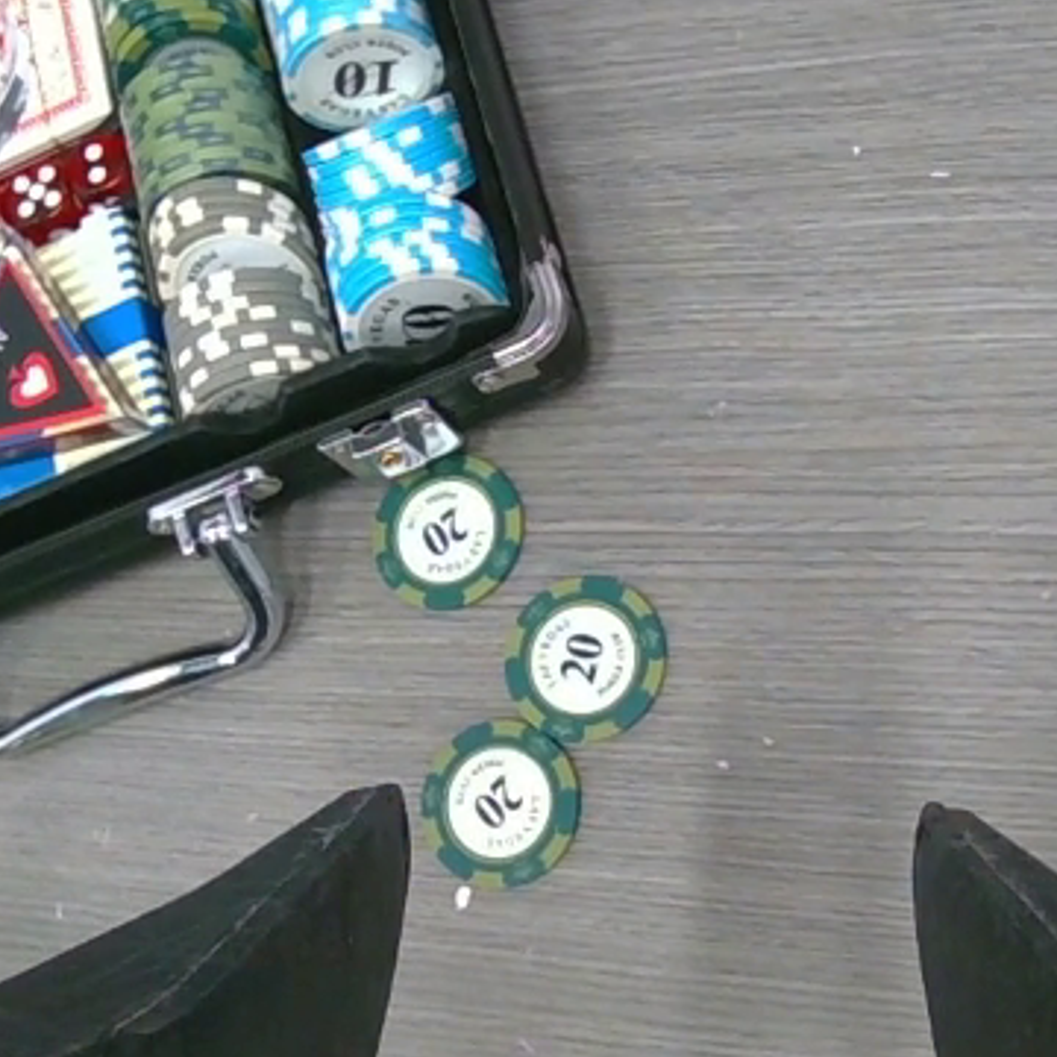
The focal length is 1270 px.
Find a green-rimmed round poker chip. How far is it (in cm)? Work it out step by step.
Pixel: (500, 803)
Edge pixels: (502, 720), (502, 888)
Apparent size = 888 − 720 = 168 px
Physical size ≈ 4.0 cm
Distance from the camera = focal length × physical size ÷ apparent size = 1270 × 4.0 ÷ 168 = 30.2 cm
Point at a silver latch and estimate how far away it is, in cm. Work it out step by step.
Pixel: (406, 438)
Edge pixels: (343, 465), (446, 423)
Apparent size = √((446 − 343)² + (465 − 423)²) = 111 px
Physical size ≈ 2.7 cm
Distance from the camera = focal length × physical size ÷ apparent size = 1270 × 2.7 ÷ 111 = 30.9 cm
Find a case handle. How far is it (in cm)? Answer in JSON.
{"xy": [215, 527], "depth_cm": 30.1}
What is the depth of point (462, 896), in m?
0.30
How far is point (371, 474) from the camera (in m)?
0.31
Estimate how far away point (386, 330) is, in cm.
29.3
